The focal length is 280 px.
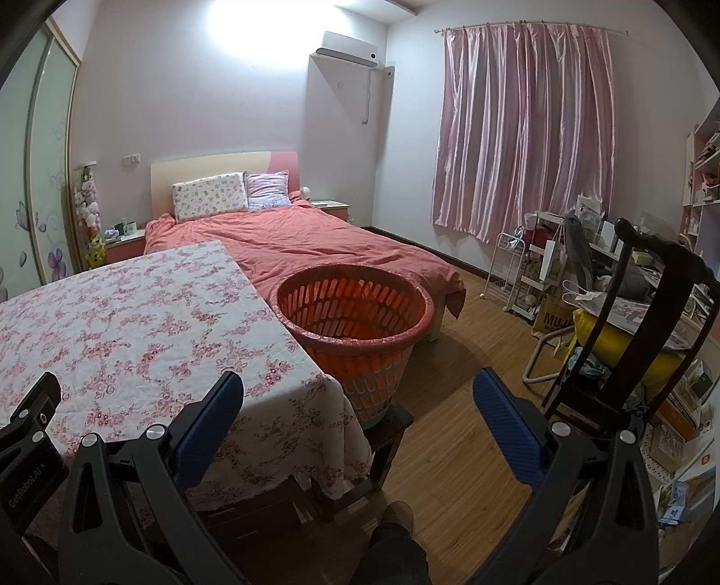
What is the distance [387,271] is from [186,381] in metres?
0.419

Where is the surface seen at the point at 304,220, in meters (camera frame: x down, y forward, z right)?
(-0.540, 1.998, -0.413)

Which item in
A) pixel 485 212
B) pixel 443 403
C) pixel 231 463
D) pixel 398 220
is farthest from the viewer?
pixel 398 220

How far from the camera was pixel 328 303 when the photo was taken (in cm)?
59.4

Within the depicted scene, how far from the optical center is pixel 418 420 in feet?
3.452

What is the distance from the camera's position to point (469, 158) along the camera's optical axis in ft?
7.357

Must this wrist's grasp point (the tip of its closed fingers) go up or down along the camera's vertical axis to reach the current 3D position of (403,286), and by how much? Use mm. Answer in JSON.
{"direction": "up", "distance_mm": 50}

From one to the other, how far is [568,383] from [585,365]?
3.36 inches

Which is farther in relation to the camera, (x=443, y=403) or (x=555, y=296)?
(x=555, y=296)

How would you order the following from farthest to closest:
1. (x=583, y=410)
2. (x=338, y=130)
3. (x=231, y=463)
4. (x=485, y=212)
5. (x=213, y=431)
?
1. (x=338, y=130)
2. (x=485, y=212)
3. (x=583, y=410)
4. (x=231, y=463)
5. (x=213, y=431)

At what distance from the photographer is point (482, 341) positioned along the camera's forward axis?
5.160 feet

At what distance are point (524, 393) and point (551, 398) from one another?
0.242 m

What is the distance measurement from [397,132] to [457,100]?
925mm

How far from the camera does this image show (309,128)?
2.552 m

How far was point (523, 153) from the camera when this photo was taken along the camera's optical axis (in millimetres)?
1781

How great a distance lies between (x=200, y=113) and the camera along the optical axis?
1810 millimetres

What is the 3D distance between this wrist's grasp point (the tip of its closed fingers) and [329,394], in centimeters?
17.1

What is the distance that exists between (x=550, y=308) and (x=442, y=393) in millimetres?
1001

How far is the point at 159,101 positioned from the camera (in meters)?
1.505

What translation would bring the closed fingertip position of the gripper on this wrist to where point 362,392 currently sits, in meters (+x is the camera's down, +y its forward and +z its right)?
(0.118, 0.286, 0.003)

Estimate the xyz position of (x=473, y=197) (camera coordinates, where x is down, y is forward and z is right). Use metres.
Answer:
(-0.900, 2.351, 1.069)

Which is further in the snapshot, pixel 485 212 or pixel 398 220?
pixel 398 220

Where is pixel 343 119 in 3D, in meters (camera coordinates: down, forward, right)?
(-1.983, 2.729, -0.186)

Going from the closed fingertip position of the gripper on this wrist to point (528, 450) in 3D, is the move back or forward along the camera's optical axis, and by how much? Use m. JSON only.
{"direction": "back", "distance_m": 0.067}

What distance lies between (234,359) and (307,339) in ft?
0.333

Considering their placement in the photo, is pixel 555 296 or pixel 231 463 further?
pixel 555 296

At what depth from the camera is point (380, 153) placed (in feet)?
10.395
